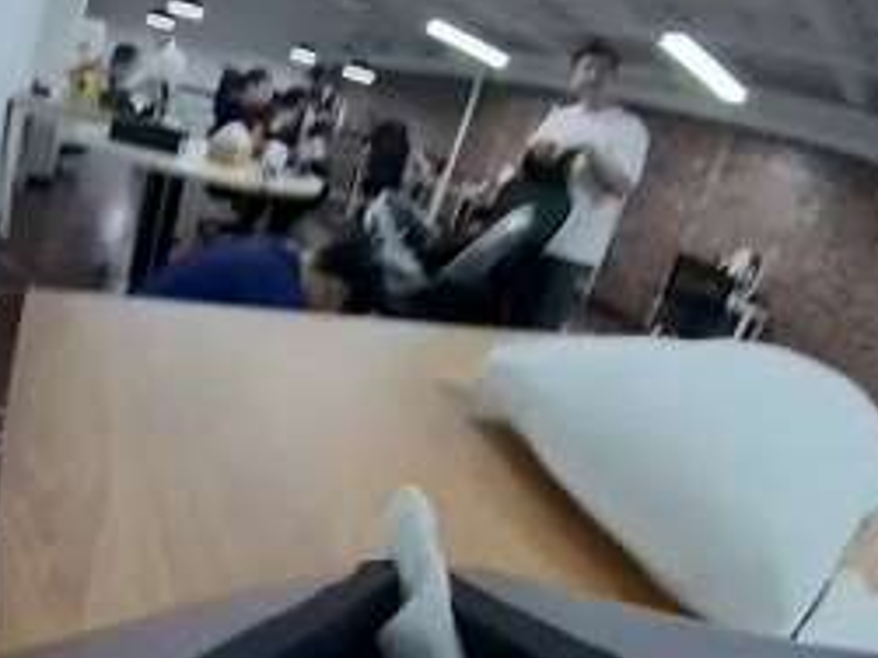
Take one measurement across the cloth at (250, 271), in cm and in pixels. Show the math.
Physical size ≈ 35.0 cm
Endpoints: (167, 266), (300, 274)
Apparent size = √((300 − 167)² + (274 − 266)²) = 133 px
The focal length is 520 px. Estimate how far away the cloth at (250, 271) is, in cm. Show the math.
Depth = focal length × physical size ÷ apparent size = 520 × 35.0 ÷ 133 = 136.8 cm
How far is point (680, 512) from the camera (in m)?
0.366
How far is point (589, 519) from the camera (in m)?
0.445
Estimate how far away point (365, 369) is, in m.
0.601
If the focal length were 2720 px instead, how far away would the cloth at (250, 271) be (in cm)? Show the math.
Depth = focal length × physical size ÷ apparent size = 2720 × 35.0 ÷ 133 = 715.8 cm
